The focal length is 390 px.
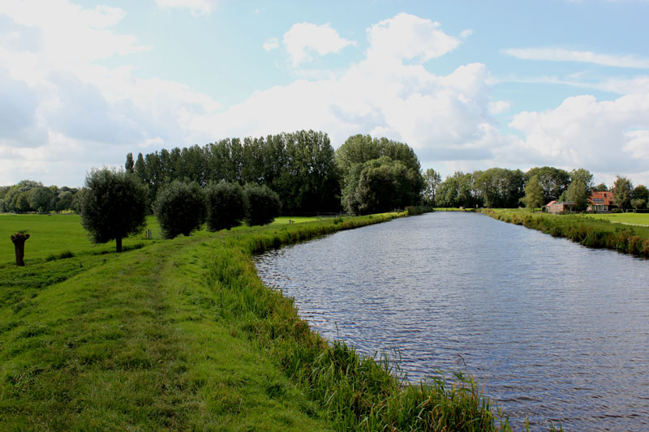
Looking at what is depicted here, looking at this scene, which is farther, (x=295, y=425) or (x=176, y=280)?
(x=176, y=280)

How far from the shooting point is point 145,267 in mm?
15797

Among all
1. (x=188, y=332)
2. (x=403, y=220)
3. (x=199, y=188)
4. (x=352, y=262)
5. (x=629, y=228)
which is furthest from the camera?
(x=403, y=220)

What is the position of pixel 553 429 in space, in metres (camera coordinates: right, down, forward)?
(3.59, 3.35, 6.05)

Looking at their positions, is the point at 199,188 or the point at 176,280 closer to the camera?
the point at 176,280

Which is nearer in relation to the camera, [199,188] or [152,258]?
[152,258]

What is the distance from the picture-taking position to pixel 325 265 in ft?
79.7

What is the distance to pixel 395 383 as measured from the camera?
24.0ft

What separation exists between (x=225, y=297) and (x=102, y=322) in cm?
443

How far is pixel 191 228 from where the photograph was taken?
3919 centimetres

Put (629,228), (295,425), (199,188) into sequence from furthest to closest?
(199,188) → (629,228) → (295,425)

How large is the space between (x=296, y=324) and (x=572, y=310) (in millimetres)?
10774

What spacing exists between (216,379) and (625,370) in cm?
971

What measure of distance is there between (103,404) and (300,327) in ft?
18.2

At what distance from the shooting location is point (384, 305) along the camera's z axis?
15.1 m

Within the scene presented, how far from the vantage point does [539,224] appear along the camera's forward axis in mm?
50719

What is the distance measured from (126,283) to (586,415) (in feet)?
42.4

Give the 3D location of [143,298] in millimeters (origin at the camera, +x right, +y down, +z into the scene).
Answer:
(-5293, 2416, 11266)

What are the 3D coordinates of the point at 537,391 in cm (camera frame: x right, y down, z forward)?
(463, 382, 838)

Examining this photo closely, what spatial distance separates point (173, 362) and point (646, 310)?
53.9ft

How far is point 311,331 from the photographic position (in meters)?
11.4

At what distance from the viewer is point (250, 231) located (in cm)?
3950

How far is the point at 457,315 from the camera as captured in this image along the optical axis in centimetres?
1366
